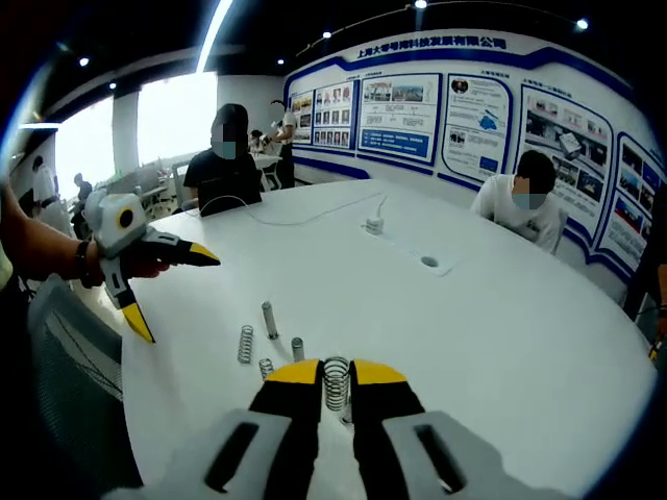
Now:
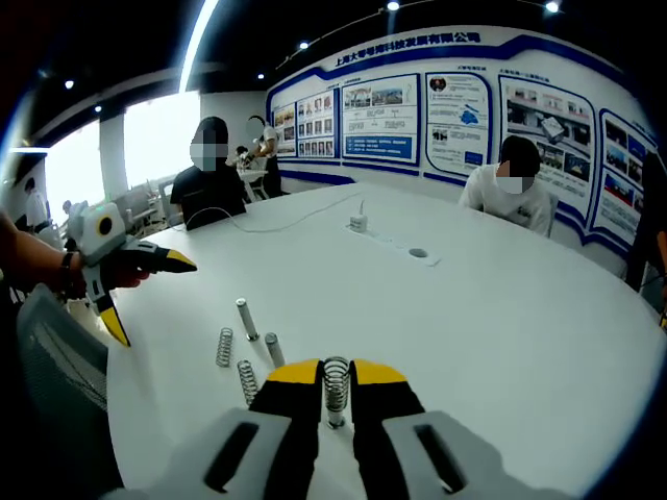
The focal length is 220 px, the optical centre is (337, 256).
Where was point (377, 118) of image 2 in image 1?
[396, 113]
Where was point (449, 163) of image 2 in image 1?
[464, 166]
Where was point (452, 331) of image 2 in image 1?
[456, 342]
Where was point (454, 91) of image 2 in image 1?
[476, 95]
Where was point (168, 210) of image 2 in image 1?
[180, 191]
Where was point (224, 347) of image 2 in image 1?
[245, 344]
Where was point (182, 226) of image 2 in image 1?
[196, 211]
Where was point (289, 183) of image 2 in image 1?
[301, 170]
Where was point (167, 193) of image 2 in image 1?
[180, 173]
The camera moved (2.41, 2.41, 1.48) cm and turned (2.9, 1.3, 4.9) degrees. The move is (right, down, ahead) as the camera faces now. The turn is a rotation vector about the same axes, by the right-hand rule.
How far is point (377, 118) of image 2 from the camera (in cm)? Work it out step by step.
In image 1: (396, 113)
Lens distortion: too large to triangulate
Estimated depth ≈ 220.7 cm
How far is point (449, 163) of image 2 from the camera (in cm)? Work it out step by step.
In image 1: (464, 166)
Lens distortion: too large to triangulate
Estimated depth ≈ 182.0 cm
